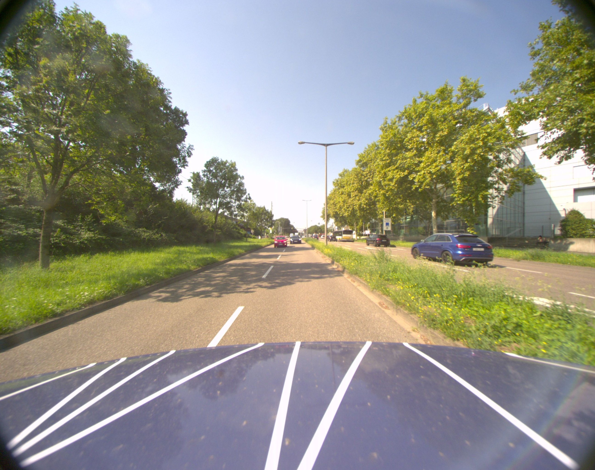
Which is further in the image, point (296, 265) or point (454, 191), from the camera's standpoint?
point (454, 191)

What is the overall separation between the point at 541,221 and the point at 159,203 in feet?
201

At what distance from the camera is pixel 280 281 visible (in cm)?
754

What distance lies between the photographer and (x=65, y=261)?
9464mm

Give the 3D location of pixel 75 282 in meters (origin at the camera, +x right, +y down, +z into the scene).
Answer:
(-6.96, 1.42, 6.53)

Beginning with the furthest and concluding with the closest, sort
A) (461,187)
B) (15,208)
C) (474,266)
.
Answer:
(461,187), (15,208), (474,266)

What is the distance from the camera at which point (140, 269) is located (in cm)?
888

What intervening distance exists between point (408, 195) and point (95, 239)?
2804 centimetres

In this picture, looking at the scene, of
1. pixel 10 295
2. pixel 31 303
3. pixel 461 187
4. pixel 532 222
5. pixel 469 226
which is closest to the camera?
pixel 31 303

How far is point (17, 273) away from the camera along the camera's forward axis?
6455 millimetres

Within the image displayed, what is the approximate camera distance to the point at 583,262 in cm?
974

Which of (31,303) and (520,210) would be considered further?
(520,210)

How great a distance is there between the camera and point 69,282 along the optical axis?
20.8 feet

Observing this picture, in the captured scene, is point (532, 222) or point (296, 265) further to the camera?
point (532, 222)

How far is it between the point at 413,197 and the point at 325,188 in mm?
11736

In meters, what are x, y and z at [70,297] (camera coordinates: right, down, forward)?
(-5.21, 1.38, 4.77)

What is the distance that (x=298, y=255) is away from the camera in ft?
53.6

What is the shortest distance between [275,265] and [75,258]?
31.7 ft

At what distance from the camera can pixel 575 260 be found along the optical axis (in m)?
9.86

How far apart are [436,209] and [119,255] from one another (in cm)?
2735

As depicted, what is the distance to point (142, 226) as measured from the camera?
17.5m

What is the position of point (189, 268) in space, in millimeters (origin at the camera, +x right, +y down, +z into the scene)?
(-4711, 1340, 9043)

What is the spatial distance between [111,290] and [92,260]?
270 inches
